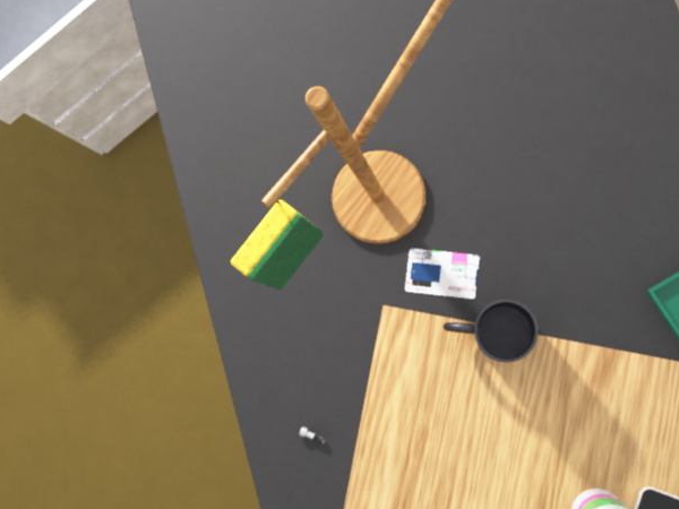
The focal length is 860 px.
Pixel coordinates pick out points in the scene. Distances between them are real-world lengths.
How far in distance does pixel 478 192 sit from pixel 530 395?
0.254 m

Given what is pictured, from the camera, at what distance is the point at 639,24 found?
3.491 ft

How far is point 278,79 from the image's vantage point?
113.1 centimetres

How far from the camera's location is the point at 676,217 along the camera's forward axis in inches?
40.53

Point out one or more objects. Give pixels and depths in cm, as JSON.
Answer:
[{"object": "sponge", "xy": [277, 247], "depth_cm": 76.2}, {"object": "card", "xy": [441, 273], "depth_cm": 106.5}, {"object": "mug", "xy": [501, 330], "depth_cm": 104.0}]

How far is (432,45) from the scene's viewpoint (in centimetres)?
110.3

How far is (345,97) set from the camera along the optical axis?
1113mm

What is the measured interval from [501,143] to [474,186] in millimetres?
64

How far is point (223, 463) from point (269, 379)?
36.26 inches

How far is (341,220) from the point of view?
42.53 inches

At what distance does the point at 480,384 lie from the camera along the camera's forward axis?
104.1cm

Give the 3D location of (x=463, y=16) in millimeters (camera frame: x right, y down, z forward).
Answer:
(159, -305, 1101)

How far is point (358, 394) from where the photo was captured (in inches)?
41.91

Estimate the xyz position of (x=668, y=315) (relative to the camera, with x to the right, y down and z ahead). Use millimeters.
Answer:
(382, 70, 1004)

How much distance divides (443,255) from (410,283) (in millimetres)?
54
